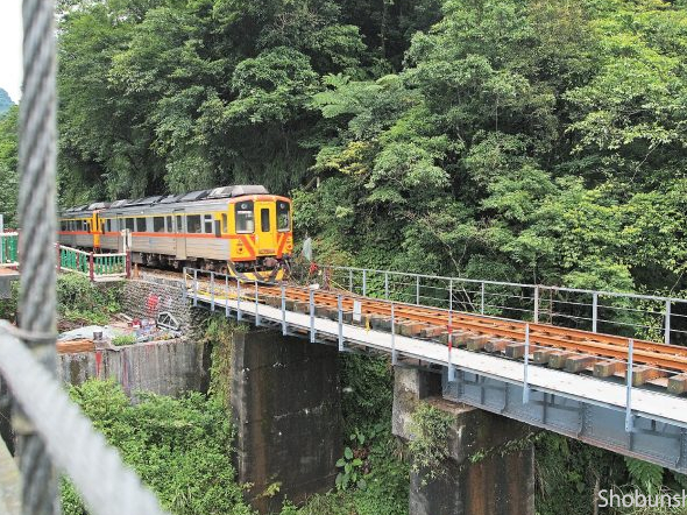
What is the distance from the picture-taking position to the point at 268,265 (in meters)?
16.0

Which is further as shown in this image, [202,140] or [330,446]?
[202,140]

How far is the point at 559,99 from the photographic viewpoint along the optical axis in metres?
14.6

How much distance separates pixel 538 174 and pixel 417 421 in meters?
6.96

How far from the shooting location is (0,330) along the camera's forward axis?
4.53 feet

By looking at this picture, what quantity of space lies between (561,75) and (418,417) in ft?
33.8

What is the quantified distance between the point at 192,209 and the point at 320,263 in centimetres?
423

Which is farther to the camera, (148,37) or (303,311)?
(148,37)

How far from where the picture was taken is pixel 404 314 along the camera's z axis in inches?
440

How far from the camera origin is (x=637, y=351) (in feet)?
25.1

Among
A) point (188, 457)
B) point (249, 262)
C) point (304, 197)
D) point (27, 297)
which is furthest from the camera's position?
point (304, 197)

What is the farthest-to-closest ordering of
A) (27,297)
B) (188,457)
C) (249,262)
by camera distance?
(249,262) > (188,457) > (27,297)

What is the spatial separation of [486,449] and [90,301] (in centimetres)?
1230

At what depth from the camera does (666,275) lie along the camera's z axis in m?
11.9

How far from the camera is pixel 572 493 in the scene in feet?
37.8

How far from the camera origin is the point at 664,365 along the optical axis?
291 inches

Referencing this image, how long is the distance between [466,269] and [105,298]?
10576 millimetres

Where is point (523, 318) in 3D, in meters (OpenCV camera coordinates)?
(4.26, 1.45, 12.96)

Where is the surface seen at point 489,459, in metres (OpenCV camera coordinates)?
(2.30, 3.18, 8.64)

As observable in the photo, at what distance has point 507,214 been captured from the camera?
12.2 m

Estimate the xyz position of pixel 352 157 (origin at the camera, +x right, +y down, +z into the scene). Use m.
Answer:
(0.27, -3.05, 16.77)

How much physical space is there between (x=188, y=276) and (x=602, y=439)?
11.5 meters

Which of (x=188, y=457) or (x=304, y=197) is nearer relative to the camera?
(x=188, y=457)
